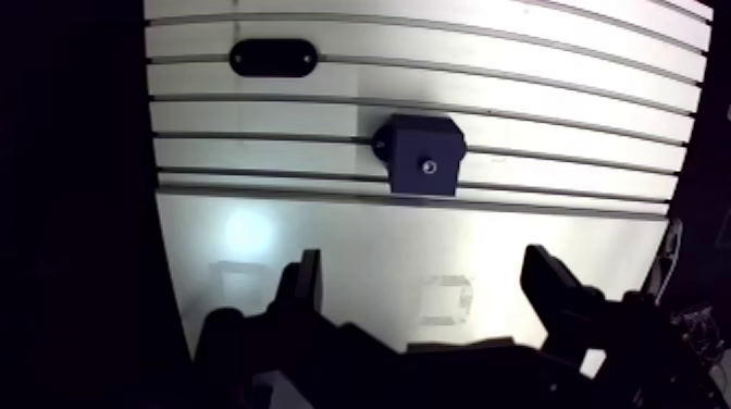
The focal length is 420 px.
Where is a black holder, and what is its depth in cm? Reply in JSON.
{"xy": [417, 143], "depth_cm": 43.9}
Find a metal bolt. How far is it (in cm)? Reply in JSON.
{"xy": [428, 165], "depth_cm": 44.8}
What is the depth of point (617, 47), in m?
0.439
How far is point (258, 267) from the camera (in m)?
0.586
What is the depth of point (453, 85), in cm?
47.6
